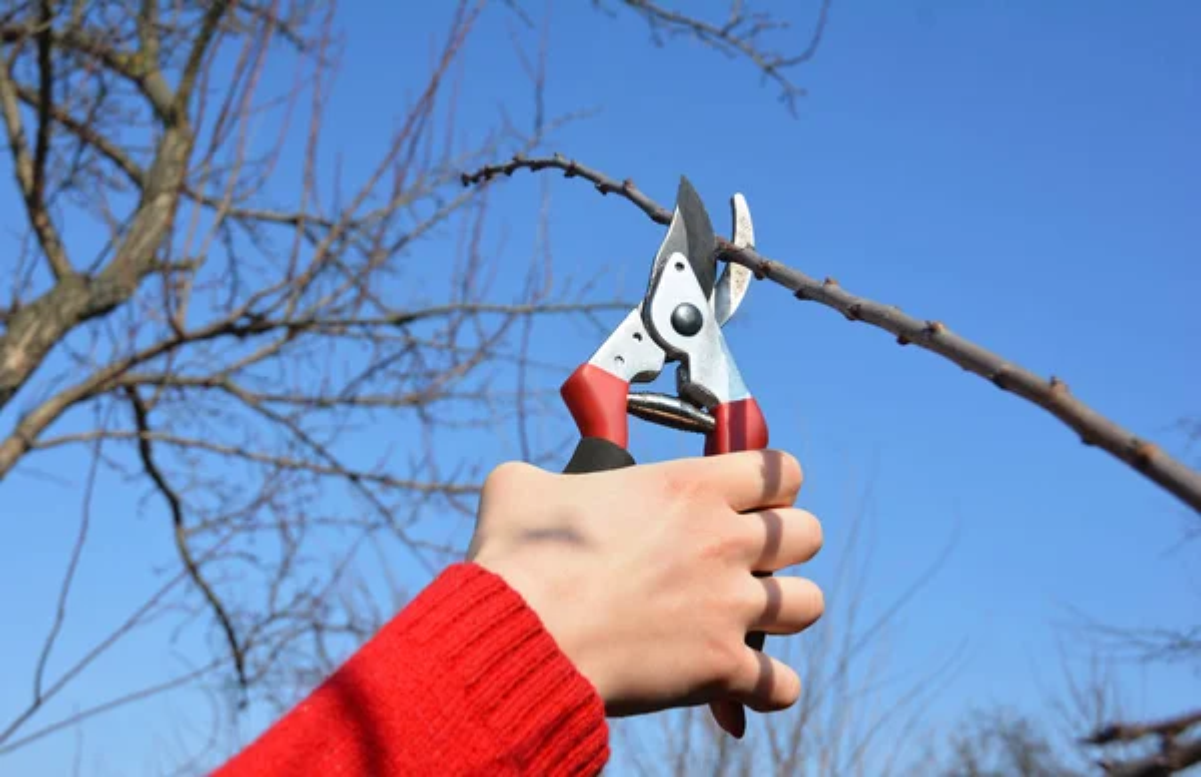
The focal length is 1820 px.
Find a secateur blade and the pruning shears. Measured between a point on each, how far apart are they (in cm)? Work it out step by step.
Secateur blade: at (689, 241), depth: about 69.8 cm
Pruning shears: at (685, 345), depth: about 68.6 cm
Offset in the image plane: about 4.0 cm
Depth offset = 69.8 - 68.6 = 1.2 cm
Distance = sqrt(offset in the image plane^2 + depth offset^2) = sqrt(4.0^2 + 1.2^2) = 4.2 cm
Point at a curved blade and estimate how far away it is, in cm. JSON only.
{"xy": [733, 271], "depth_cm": 71.8}
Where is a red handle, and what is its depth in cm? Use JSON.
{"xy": [737, 437], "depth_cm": 66.6}
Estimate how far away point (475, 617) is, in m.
0.547
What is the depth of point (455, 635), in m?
0.546
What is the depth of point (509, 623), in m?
0.550
